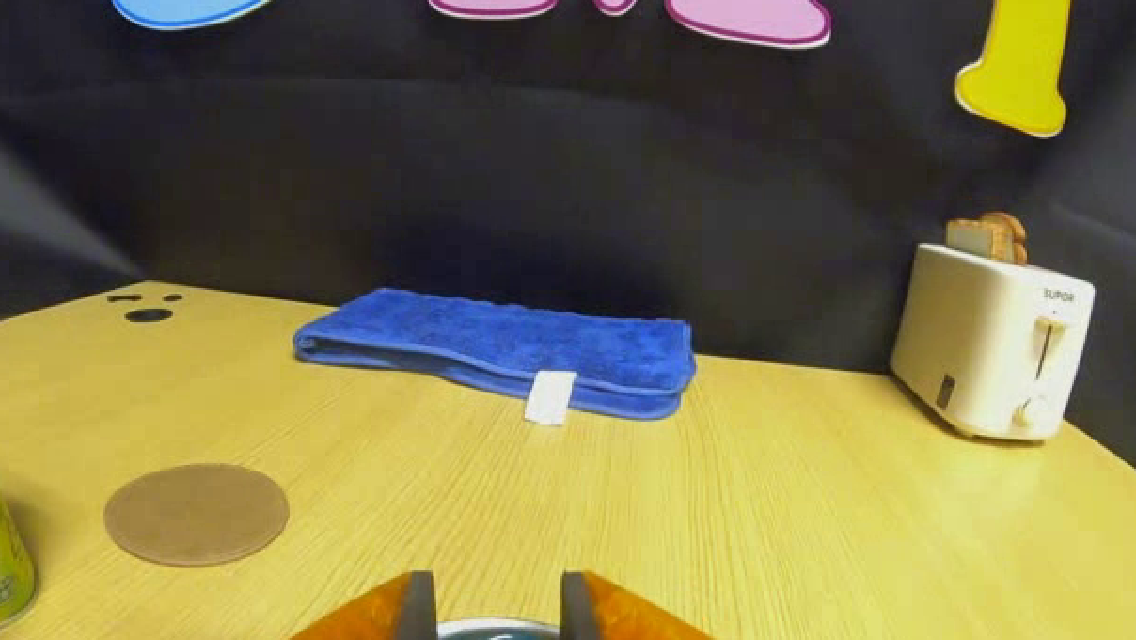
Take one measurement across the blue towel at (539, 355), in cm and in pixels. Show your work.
True span ≈ 37.0 cm
Opposite edges: (300, 329), (691, 373)
Span in pixels = √((691 − 300)² + (373 − 329)²) = 393 px
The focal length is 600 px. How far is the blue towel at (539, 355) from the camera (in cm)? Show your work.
Depth = focal length × true span / span in pixels = 600 × 37.0 / 393 = 56.5 cm
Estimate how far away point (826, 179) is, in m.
0.53
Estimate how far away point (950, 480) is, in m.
0.34
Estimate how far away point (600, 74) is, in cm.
52.4
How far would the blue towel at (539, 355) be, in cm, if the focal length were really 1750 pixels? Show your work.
Depth = focal length × true span / span in pixels = 1750 × 37.0 / 393 = 164.8 cm
